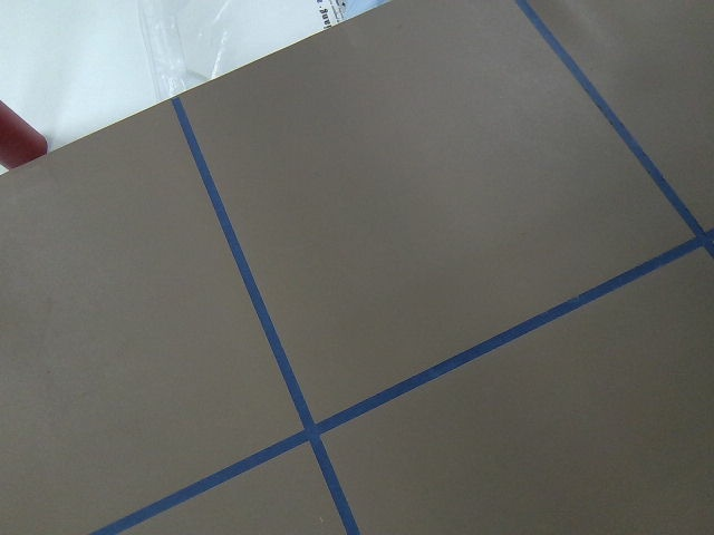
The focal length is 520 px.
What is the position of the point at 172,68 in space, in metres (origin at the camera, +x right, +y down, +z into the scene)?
(-0.250, -0.274, 0.701)

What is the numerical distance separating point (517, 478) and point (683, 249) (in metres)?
0.259

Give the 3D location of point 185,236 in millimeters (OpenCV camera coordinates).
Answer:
(-175, -34, 529)

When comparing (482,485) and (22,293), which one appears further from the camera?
(22,293)

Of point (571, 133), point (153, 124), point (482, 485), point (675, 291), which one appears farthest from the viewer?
point (153, 124)

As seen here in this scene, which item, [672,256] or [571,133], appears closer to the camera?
[672,256]

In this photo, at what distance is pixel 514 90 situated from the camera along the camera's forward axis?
0.545m

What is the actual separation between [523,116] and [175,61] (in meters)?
0.468

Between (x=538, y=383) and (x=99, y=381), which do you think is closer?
(x=538, y=383)

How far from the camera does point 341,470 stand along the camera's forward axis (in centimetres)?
44.4

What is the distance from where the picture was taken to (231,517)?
17.36 inches

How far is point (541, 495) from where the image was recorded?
0.423 meters

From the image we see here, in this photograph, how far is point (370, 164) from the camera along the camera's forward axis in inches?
21.05

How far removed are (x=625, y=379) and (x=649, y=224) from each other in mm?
149

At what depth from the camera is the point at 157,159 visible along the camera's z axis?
56.2 cm

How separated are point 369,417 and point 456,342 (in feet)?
0.335

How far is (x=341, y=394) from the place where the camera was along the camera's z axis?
0.464 metres

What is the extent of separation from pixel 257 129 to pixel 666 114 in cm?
42.0

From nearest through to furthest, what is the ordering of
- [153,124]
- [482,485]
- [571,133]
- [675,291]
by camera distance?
1. [482,485]
2. [675,291]
3. [571,133]
4. [153,124]

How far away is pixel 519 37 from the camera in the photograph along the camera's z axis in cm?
56.5

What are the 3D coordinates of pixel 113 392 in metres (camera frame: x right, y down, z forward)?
(-0.229, 0.115, 0.486)

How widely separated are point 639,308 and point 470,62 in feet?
1.003

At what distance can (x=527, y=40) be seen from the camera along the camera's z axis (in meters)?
0.563
